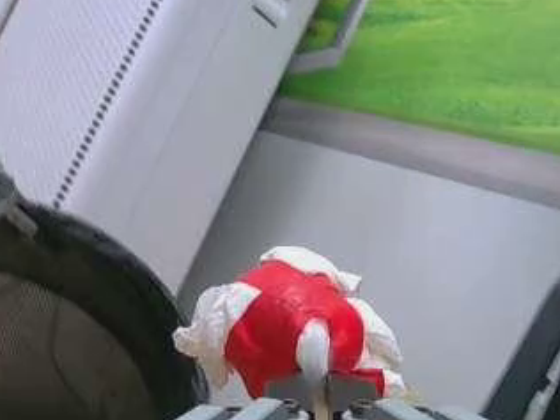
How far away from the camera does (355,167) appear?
53.54 inches

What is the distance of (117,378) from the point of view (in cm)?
52.7

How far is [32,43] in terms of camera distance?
1.331 meters

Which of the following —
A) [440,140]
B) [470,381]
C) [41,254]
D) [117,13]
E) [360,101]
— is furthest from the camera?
[360,101]

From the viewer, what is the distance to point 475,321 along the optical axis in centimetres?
108.9

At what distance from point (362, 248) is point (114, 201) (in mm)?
459

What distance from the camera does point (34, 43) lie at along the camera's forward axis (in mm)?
1325

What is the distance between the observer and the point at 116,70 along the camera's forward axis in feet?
3.571

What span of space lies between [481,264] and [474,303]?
6.5cm

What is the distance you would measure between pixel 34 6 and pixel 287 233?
0.677 m

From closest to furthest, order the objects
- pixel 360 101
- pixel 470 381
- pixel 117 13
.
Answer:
pixel 470 381
pixel 117 13
pixel 360 101

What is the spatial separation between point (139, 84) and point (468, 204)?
574 millimetres

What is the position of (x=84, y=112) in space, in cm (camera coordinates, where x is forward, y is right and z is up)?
(110.7, -31.1, 15.4)

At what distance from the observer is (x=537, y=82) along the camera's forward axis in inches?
46.03

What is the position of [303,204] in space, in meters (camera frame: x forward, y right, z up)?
(1.413, 0.049, 0.010)

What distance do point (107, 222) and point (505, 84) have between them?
71.4 cm

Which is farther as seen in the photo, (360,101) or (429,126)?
(360,101)

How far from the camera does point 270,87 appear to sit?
1.259 m

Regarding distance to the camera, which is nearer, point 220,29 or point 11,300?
point 11,300

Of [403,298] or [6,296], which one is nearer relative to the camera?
[6,296]

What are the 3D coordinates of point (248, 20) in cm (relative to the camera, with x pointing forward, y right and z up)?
(119.0, -5.3, 32.2)

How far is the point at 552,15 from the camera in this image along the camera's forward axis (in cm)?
119.9

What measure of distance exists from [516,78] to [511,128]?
95mm
